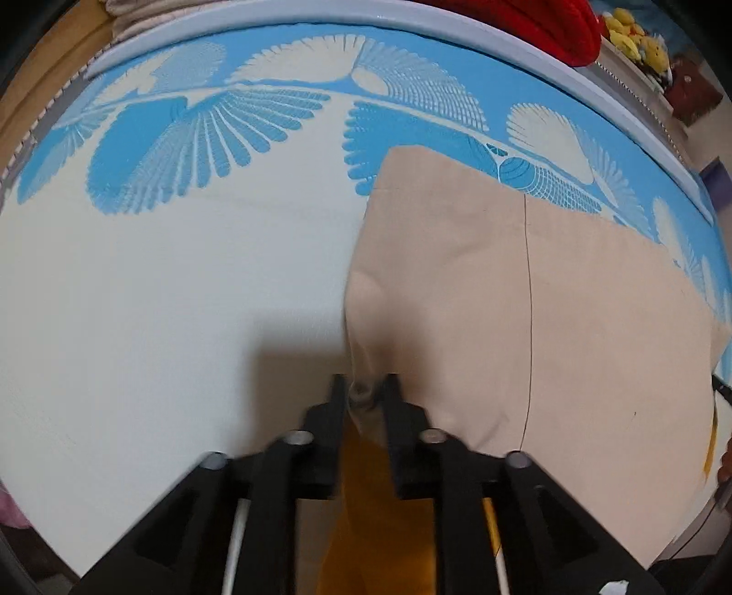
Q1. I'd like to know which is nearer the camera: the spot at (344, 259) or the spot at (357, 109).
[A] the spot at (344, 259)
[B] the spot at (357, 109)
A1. [A] the spot at (344, 259)

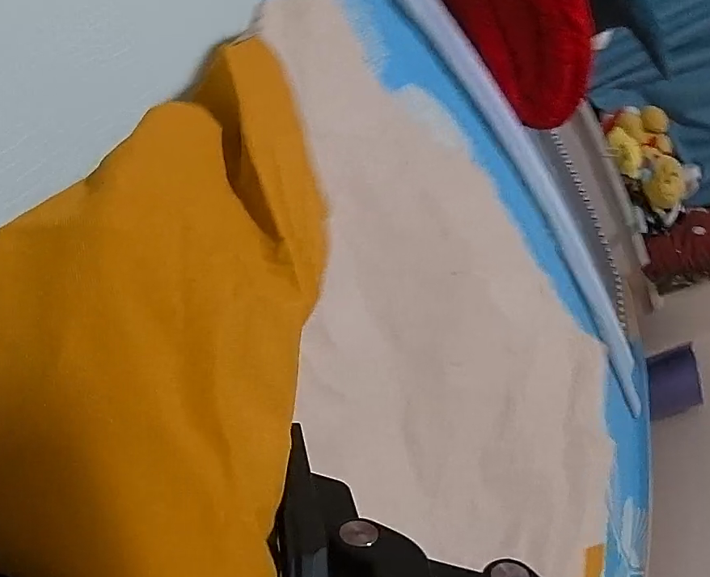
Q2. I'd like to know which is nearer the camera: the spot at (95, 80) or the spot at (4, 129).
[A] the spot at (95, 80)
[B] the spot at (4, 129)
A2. [B] the spot at (4, 129)

